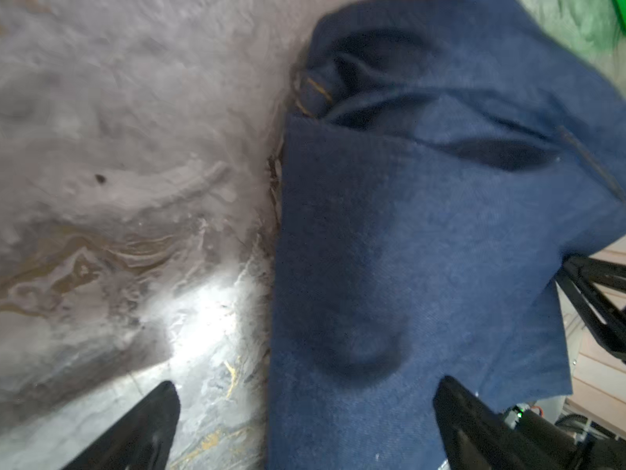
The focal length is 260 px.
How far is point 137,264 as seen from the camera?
9.2 cm

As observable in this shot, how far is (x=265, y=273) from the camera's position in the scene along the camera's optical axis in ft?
0.392

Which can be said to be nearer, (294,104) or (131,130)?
(131,130)

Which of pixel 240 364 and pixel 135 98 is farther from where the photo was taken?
pixel 240 364

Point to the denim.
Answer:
(406, 244)

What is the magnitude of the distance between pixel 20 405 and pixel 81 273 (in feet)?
0.148

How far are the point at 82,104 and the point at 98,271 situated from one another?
48 mm

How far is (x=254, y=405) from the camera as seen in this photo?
131 mm

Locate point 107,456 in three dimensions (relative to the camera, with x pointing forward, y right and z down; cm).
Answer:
(6.1, -5.0, 5.0)

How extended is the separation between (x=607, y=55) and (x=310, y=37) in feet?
1.101

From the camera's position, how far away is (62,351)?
0.085 metres

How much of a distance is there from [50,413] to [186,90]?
4.48 inches

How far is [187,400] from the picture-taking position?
112mm

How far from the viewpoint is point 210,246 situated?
0.104 m

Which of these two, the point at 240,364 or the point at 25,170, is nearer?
the point at 25,170

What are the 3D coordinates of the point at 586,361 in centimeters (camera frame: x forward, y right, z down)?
(58.7, 60.1, 26.0)

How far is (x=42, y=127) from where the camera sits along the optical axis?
0.073 metres

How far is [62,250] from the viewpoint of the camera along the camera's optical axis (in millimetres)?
80
